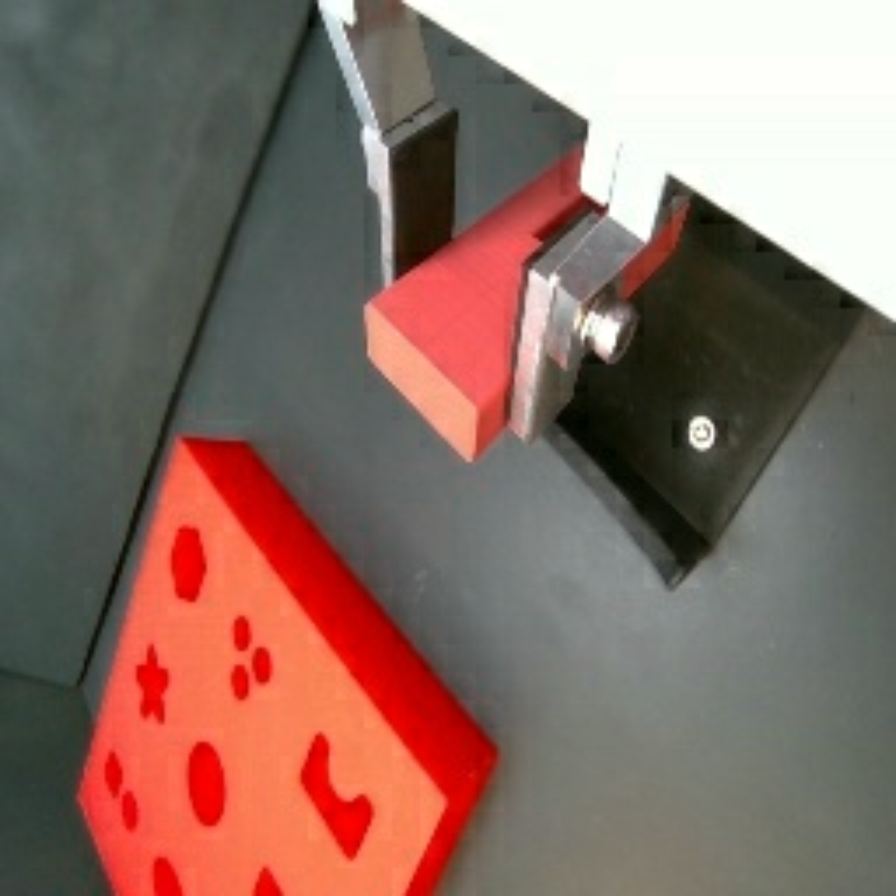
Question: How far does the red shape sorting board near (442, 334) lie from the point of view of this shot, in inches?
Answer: 5.8 inches

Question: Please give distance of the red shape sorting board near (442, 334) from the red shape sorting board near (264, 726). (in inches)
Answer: 8.4 inches

